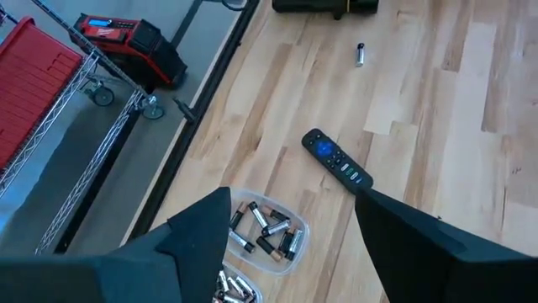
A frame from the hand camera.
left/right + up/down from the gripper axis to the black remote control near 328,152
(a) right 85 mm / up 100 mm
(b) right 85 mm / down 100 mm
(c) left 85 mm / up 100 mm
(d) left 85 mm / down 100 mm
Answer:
b
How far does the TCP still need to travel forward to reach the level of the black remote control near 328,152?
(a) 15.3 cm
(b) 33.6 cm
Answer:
b
